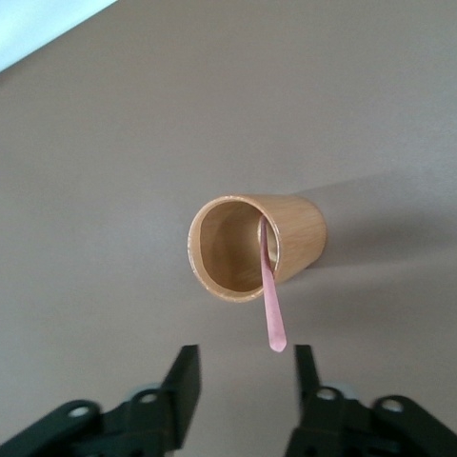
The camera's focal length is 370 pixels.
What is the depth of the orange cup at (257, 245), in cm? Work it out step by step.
True size ≈ 7.6 cm
Endpoints: (257, 195), (257, 297)
Size in the image = 297 − 195 = 102 px
Depth = focal length × true size / size in the image = 370 × 7.6 / 102 = 27.6 cm
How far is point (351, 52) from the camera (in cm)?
35.7
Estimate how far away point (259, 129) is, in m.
0.40
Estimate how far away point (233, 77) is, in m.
0.41
